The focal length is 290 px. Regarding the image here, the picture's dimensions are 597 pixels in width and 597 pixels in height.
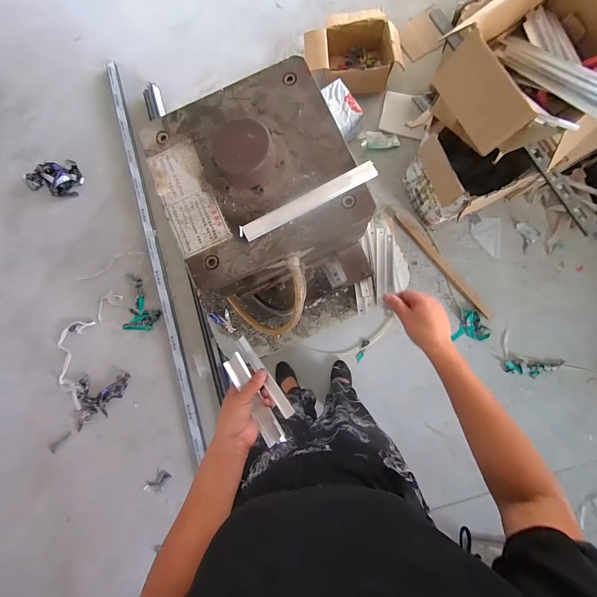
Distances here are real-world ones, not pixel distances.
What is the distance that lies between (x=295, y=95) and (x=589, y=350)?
186.6 cm

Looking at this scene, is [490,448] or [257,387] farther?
[257,387]

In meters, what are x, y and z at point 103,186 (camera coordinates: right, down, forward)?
(-1.121, -0.645, 1.663)

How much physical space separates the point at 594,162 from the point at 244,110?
179.4 centimetres

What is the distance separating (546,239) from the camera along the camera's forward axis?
1.445m

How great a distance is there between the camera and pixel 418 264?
1.480m

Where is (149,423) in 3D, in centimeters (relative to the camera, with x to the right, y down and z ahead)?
(-76.0, 63.8, 147.2)

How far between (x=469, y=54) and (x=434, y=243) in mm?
767

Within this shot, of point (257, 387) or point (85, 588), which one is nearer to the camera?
point (257, 387)

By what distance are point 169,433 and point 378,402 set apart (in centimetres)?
106.6

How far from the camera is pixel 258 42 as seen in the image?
162.3cm

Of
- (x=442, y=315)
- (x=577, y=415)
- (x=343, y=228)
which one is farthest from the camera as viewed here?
(x=577, y=415)

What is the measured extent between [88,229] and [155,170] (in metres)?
1.704

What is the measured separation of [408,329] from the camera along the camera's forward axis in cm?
47.3

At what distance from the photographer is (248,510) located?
1.052 ft

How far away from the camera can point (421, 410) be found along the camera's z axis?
1402 millimetres

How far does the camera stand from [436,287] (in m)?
1.451

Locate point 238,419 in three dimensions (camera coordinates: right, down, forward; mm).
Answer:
(-92, 186, 444)

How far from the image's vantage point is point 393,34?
1.411m

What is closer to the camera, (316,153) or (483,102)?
(316,153)

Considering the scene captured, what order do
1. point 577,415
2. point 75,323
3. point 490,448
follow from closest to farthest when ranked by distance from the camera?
point 490,448 < point 577,415 < point 75,323

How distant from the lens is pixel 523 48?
0.918m

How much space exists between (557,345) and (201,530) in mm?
1784
